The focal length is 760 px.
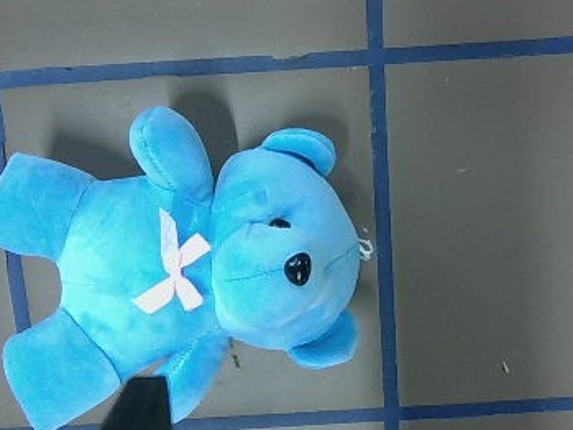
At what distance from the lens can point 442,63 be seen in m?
0.459

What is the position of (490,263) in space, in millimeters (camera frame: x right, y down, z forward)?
(129, 31, 475)

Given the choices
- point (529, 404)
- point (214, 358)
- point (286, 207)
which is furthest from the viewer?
point (529, 404)

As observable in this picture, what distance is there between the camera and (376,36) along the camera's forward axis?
1.506 feet

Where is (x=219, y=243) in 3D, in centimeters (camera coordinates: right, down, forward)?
(-3.7, 1.6, 42.4)

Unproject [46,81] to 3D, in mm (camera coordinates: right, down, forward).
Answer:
(-146, -82, 476)

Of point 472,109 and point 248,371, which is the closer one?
point 472,109

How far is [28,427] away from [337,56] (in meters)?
0.315

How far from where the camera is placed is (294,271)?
0.412m

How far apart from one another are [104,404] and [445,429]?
0.223 m

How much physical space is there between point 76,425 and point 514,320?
11.61 inches

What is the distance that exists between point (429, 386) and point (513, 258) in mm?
99

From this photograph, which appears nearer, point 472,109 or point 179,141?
point 179,141

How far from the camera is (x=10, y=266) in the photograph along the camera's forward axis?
0.495 m

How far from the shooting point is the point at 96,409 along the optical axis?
50.4 centimetres

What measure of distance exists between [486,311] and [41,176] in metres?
0.281

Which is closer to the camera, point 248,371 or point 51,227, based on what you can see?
point 51,227

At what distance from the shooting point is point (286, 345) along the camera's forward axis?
1.422 feet

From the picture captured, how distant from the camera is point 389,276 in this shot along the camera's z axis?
0.480 metres

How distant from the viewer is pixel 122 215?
1.427 feet

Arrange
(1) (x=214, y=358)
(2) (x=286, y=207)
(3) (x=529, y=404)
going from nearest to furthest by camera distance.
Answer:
(2) (x=286, y=207) → (1) (x=214, y=358) → (3) (x=529, y=404)

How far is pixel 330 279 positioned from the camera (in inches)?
16.76

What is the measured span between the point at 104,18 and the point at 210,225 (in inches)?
5.75
